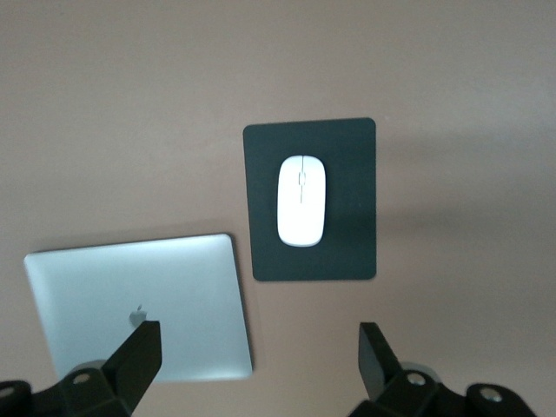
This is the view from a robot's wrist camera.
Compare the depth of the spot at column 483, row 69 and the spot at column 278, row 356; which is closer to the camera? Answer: the spot at column 483, row 69
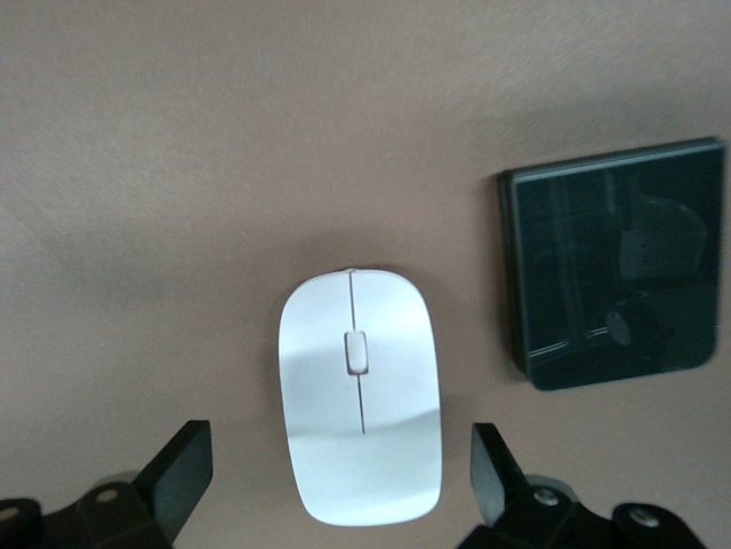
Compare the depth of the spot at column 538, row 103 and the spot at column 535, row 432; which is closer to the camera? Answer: the spot at column 538, row 103
